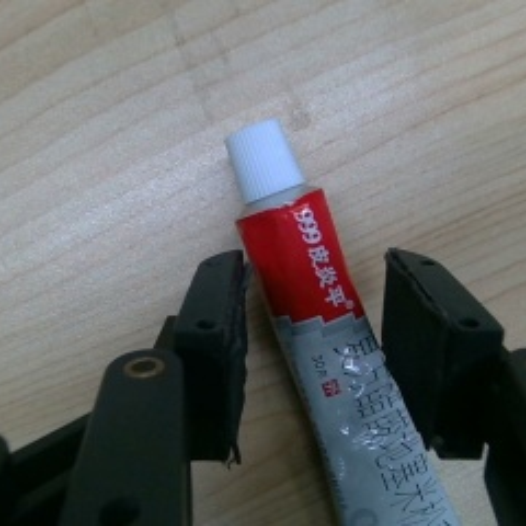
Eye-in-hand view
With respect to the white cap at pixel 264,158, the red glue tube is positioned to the right in the frame.
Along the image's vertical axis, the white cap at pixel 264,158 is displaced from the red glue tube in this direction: up.
